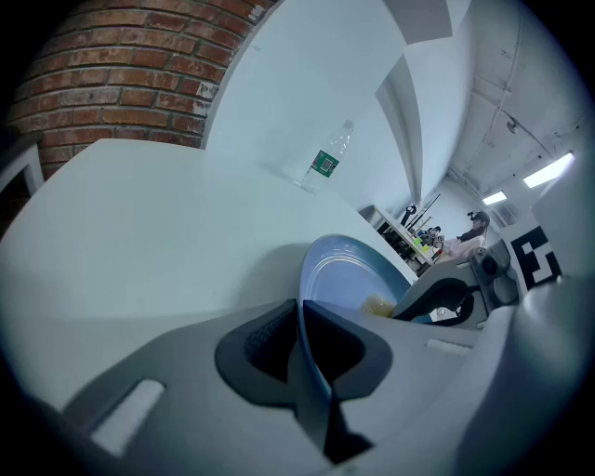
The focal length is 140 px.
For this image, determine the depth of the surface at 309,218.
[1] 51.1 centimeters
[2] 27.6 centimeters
2
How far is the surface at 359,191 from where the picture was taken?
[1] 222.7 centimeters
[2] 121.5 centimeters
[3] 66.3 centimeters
2
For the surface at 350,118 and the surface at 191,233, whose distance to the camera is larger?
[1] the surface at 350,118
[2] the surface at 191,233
1
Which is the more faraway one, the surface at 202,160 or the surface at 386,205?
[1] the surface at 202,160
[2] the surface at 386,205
2
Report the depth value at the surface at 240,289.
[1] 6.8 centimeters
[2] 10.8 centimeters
2
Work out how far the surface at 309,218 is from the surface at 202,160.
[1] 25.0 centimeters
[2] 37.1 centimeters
1
